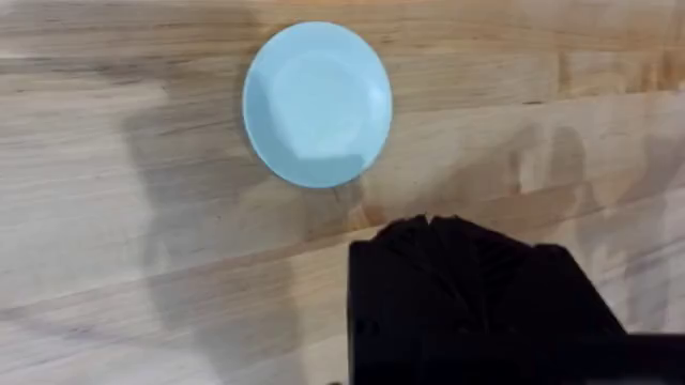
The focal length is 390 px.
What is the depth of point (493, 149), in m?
0.372
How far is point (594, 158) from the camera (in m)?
0.446
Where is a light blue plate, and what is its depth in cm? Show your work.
Location: (317, 94)
Edge pixels: (317, 22), (317, 187)
Size in pixels = 187 - 22 = 165 px
Actual size ≈ 11.4 cm
Depth = focal length * actual size / size in pixels = 390 * 11.4 / 165 = 26.9 cm
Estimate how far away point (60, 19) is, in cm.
20.9
